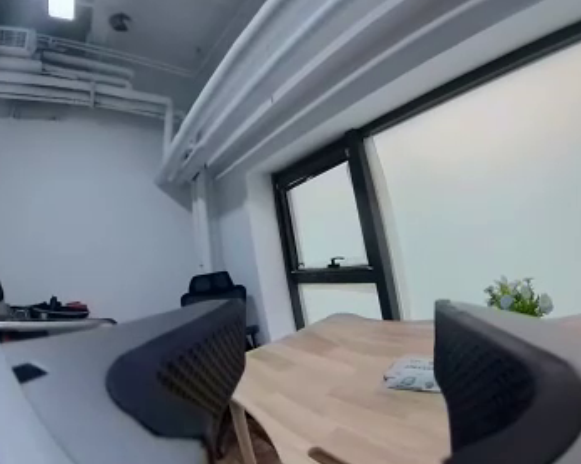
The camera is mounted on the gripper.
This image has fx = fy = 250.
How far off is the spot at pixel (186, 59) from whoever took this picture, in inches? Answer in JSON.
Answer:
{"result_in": 92.8}
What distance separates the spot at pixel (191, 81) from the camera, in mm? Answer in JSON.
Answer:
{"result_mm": 2600}
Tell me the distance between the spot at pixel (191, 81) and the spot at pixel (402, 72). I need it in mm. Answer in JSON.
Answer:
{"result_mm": 2633}
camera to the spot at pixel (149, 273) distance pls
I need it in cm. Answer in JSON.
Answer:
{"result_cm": 242.6}
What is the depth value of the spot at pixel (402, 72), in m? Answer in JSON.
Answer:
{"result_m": 0.865}
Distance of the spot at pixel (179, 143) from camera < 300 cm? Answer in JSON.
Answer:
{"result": true}
